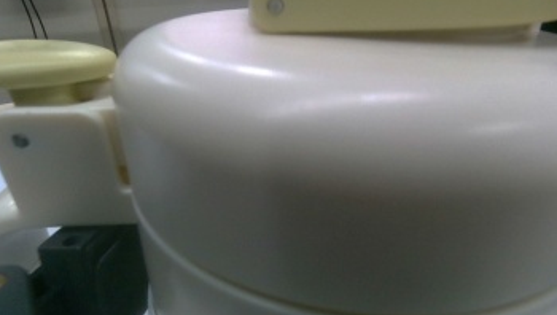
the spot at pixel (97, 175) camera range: 6.5cm
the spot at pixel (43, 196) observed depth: 6.7cm
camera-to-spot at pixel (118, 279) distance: 7.0cm
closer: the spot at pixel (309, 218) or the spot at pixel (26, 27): the spot at pixel (309, 218)
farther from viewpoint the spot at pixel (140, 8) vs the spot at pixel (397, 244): the spot at pixel (140, 8)
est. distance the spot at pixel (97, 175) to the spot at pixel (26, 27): 137.7cm
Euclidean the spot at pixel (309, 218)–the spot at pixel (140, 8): 148.6cm
